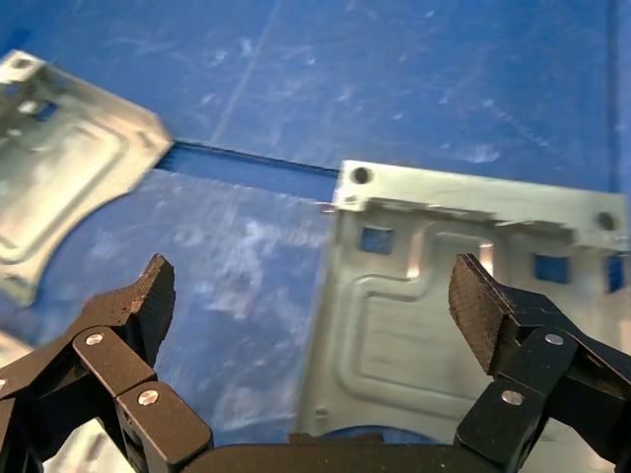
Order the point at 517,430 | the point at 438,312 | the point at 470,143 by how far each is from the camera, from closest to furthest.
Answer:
the point at 517,430 < the point at 438,312 < the point at 470,143

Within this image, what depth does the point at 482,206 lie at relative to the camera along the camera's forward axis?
20.6 centimetres

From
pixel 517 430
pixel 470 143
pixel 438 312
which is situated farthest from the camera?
pixel 470 143

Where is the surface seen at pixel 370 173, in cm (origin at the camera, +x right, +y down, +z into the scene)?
(2.6, -3.1, 21.4)

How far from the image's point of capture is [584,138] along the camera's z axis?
9.65 inches

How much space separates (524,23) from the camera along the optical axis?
11.32 inches

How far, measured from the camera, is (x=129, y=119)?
24.5 cm

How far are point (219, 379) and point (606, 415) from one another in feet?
0.448

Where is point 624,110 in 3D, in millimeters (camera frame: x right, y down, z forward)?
(169, -69, 249)

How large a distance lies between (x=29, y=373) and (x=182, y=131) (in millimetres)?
186

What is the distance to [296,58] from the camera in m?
0.273

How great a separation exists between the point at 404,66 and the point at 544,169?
0.333ft

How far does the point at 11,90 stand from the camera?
23.6 centimetres

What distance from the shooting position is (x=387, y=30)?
284 millimetres

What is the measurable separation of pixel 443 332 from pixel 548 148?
12.5cm

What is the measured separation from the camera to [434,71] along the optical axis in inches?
10.55

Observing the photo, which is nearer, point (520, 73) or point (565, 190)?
point (565, 190)

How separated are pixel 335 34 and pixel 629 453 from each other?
0.864 ft

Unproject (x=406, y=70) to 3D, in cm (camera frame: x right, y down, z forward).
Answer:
(5.5, -10.2, 26.8)

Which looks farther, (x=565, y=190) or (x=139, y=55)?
(x=139, y=55)

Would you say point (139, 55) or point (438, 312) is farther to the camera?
point (139, 55)

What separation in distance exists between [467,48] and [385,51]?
51 millimetres

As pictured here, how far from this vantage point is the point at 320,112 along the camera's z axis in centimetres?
25.2
